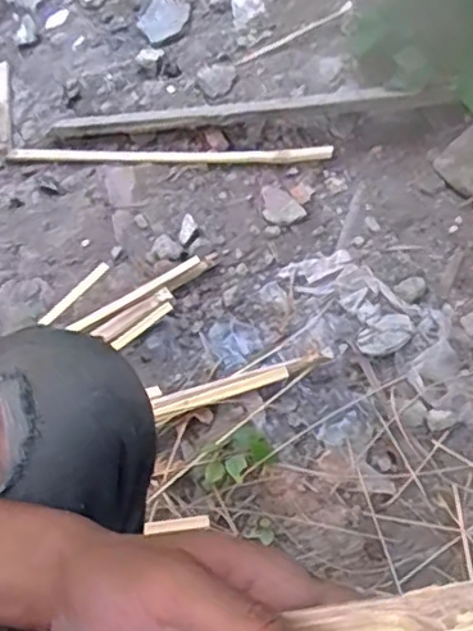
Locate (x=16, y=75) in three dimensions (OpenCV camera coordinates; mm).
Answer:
(-368, -395, 1248)

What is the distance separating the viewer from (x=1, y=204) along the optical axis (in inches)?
43.15

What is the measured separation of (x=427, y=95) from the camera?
1076 mm

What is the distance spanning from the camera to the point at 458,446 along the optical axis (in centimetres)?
84.0

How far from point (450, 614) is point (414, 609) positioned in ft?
0.038

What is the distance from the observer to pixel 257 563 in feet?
0.877

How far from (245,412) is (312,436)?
0.087 m

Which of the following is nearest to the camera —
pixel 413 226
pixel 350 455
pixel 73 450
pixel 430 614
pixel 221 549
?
pixel 430 614

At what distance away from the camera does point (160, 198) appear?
109.0 centimetres

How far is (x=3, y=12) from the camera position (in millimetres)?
1299

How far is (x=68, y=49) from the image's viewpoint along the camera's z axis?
4.127 ft

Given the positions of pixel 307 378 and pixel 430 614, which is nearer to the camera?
pixel 430 614

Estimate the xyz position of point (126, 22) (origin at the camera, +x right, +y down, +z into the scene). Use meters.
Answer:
(-0.189, -0.493, 1.291)

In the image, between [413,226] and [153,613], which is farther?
[413,226]

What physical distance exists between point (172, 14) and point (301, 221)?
486mm

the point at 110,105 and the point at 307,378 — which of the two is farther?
the point at 110,105

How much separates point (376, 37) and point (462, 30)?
21.3 cm

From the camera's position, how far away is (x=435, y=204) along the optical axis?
102.8 cm

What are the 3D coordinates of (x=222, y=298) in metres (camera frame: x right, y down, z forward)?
(-0.020, -0.021, 0.992)

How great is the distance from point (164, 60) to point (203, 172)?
23.4 centimetres

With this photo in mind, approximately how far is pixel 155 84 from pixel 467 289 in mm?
601

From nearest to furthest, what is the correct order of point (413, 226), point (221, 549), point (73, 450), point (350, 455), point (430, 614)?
point (430, 614) → point (221, 549) → point (73, 450) → point (350, 455) → point (413, 226)

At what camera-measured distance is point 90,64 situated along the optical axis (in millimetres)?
1233
